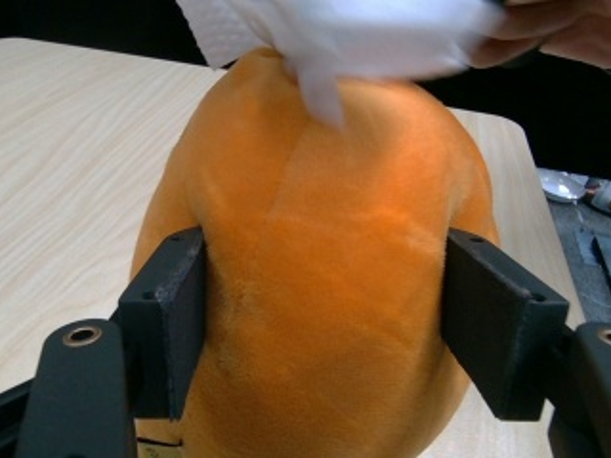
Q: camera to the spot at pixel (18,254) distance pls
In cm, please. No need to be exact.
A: 22 cm
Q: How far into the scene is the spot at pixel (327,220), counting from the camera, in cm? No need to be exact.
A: 8 cm
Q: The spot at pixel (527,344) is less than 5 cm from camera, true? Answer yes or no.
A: No
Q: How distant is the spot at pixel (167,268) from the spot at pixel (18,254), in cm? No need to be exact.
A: 20 cm
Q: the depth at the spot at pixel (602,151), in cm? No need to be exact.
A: 130 cm
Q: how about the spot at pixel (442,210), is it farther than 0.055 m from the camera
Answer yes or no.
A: Yes
